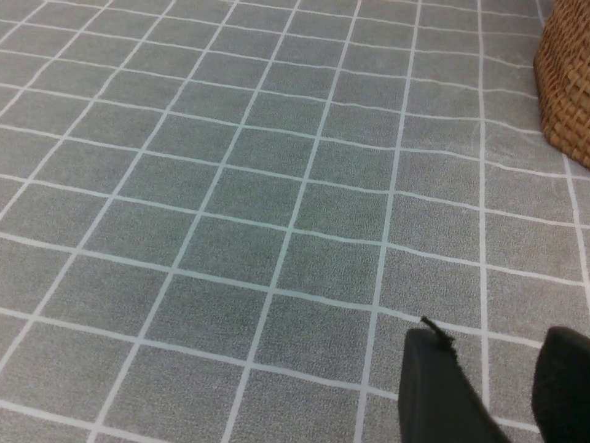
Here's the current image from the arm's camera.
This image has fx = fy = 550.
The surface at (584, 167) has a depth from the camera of 33.1 centimetres.
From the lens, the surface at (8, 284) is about 25.2 centimetres away.
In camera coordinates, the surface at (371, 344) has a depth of 24.0 centimetres.
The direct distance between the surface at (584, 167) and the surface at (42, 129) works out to 32.1 centimetres.
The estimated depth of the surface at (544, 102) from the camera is 35.9 centimetres.
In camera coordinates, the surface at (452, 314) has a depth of 25.3 centimetres.
